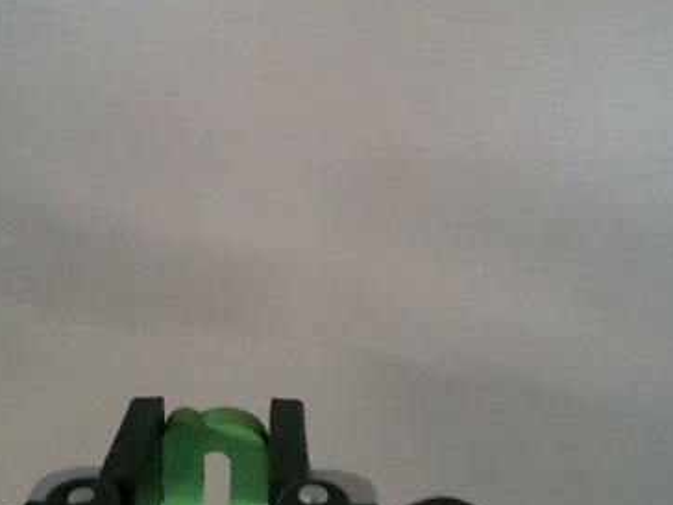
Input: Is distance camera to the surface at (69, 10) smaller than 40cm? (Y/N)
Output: Y
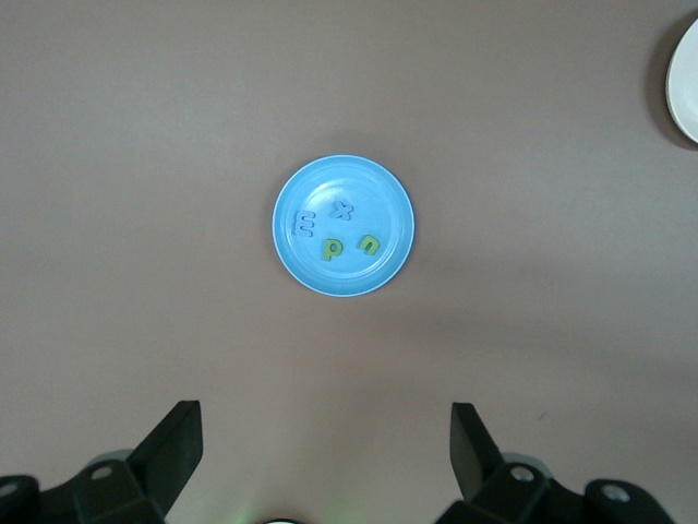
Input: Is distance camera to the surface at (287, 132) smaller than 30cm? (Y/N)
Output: N
